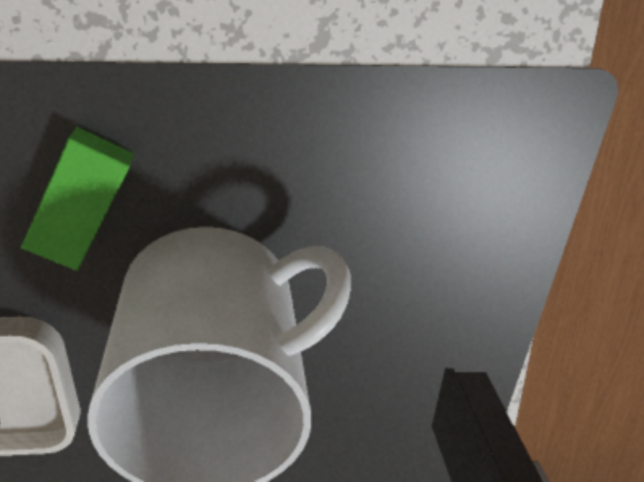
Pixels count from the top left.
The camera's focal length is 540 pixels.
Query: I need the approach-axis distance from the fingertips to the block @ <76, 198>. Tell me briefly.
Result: Measured along the approach axis, the fingertips are short of the block @ <76, 198> by 145 millimetres.
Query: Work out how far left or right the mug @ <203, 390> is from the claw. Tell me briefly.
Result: Taken left-right from the claw, the mug @ <203, 390> is located 18 millimetres to the left.
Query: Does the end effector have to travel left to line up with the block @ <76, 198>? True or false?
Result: true
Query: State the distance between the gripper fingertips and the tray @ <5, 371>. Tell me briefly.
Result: The distance from the fingertips to the tray @ <5, 371> is 256 millimetres.
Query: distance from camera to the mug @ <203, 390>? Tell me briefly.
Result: The mug @ <203, 390> is at a depth of 292 millimetres.
